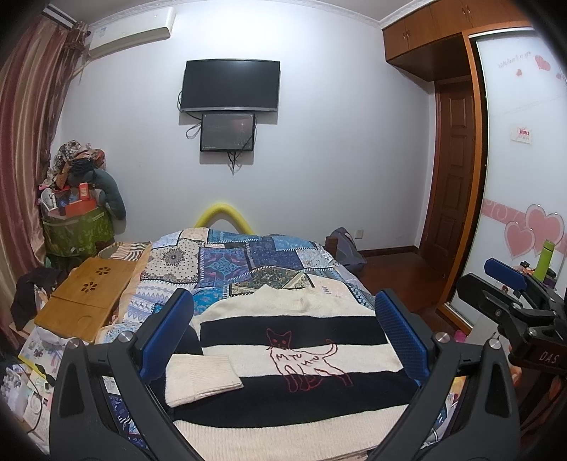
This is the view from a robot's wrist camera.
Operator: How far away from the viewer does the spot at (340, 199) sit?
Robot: About 1.90 m.
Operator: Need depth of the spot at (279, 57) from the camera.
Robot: About 1.37 m.
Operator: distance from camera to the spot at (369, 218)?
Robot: About 2.04 m.
